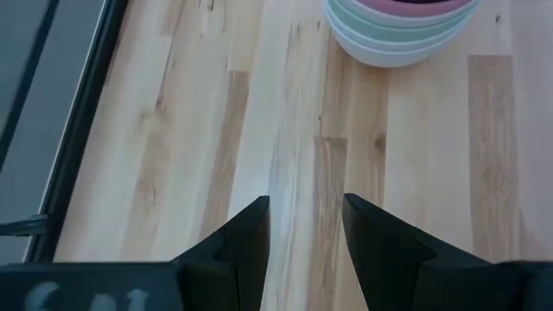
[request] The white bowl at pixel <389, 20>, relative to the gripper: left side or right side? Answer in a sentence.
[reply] Compared with the jaws, the white bowl at pixel <389, 20> is off to the right.
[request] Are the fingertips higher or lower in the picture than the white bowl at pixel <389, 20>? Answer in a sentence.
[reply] In the picture, the fingertips appear lower than the white bowl at pixel <389, 20>.
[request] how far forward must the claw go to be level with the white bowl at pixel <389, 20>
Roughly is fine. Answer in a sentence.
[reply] Along the tool axis, the white bowl at pixel <389, 20> sits beyond the tool tip by 0.17m.
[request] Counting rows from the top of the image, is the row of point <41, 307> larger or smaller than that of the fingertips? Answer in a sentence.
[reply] The row number is larger for point <41, 307>.
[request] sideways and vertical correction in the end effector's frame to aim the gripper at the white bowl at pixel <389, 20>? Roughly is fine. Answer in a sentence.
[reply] The alignment correction needed for the white bowl at pixel <389, 20> in the tool frame is 0.08m to the right and 0.09m up.
